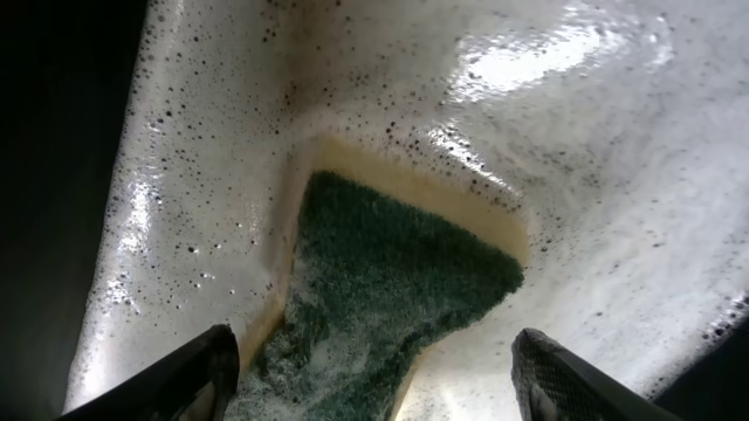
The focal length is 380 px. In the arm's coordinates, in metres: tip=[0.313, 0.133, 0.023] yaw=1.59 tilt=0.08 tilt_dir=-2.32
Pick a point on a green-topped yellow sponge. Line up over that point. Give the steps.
Green-topped yellow sponge: pixel (398, 281)
Going straight down, the gripper lands at: (373, 323)
Error right in the image ≈ 0.006 m
Error up in the image ≈ 0.012 m
Image right, in the arm's axes = (cos(yaw), sin(yaw)) = (cos(1.59), sin(1.59)) = (-0.019, 1.000)
Image up, in the arm's axes = (-sin(yaw), cos(yaw)) = (-1.000, -0.019)
Move = error right × image right + error up × image up = 0.006 × (-0.019, 1.000) + 0.012 × (-1.000, -0.019) = (-0.012, 0.006) m
Target = tip + move = (0.313, 0.133) + (-0.012, 0.006) = (0.301, 0.139) m
Distance to move = √((-0.012)² + 0.006²) = 0.013 m
Already lined up (within 0.02 m)? 0.013 < 0.02, so yes
